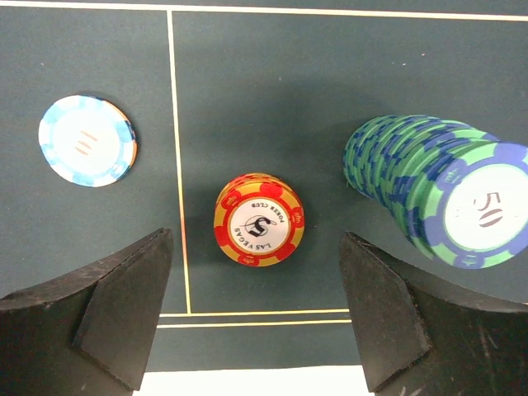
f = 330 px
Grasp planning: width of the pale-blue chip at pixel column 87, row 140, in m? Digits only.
0.040
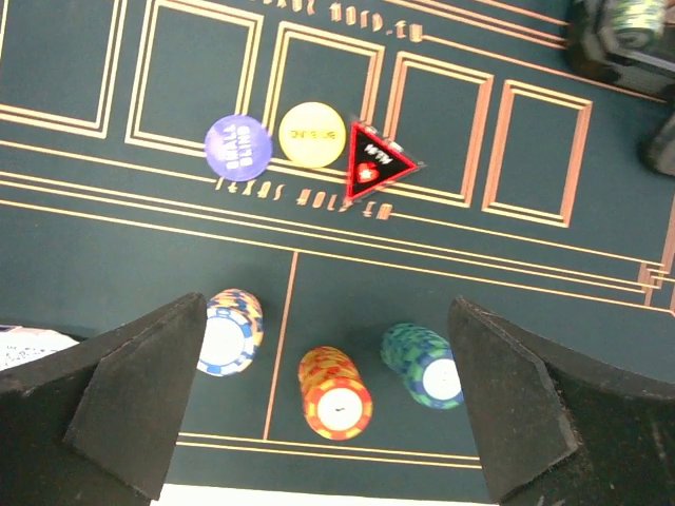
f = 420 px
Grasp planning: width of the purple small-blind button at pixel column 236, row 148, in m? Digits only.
0.049
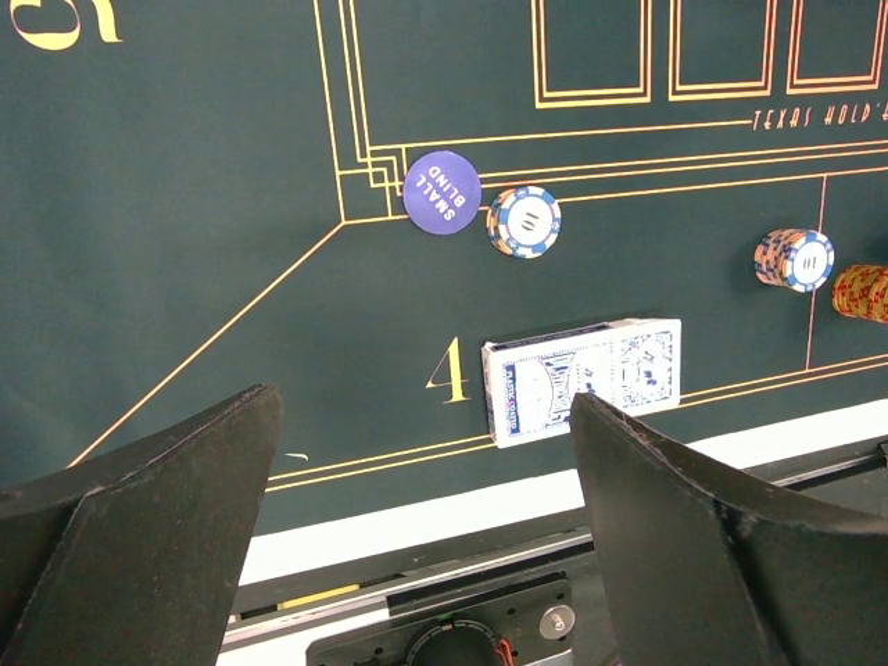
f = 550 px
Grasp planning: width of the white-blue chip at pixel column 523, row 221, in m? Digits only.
0.039
